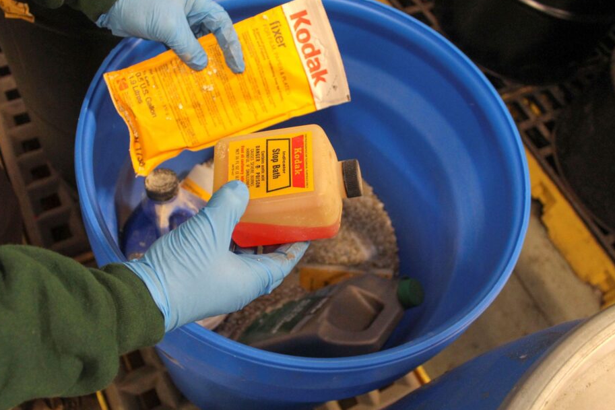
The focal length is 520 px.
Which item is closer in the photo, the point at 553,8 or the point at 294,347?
the point at 294,347

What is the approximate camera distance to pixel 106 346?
0.39m

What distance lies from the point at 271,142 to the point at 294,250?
121 mm

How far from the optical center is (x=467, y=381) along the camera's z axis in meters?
0.53

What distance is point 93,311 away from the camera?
1.26 feet

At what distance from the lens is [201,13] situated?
599 mm

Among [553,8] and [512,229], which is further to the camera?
[553,8]

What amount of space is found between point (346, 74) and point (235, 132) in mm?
213

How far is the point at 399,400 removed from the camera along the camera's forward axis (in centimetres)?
67

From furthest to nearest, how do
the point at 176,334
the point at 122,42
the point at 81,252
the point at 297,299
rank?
1. the point at 81,252
2. the point at 297,299
3. the point at 122,42
4. the point at 176,334

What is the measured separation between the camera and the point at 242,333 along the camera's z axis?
0.75 m

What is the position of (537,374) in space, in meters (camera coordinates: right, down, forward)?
(0.17, 0.12, 0.38)

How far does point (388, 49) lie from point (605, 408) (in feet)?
1.65

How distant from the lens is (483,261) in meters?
0.65

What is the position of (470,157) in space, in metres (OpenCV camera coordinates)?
(0.22, -0.07, 0.71)

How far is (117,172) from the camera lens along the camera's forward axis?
0.70m

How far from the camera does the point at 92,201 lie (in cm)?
53

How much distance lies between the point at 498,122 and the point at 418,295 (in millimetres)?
241

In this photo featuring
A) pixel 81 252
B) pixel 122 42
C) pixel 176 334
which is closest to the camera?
pixel 176 334

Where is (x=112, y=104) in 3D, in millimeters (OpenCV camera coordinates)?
(-240, -123, 627)

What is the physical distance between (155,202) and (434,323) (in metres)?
0.40

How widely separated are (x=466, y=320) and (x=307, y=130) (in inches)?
10.0

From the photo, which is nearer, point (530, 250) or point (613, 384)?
point (613, 384)
